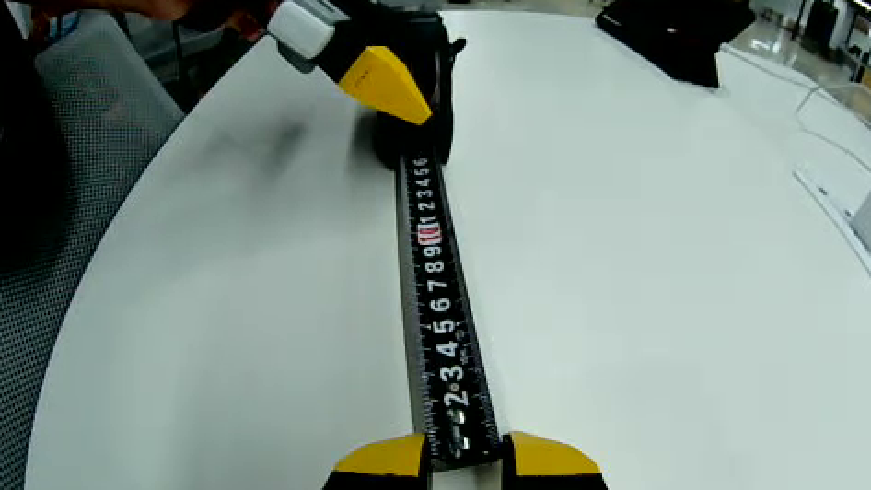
- the black tape measure breadth (cm): 2.6
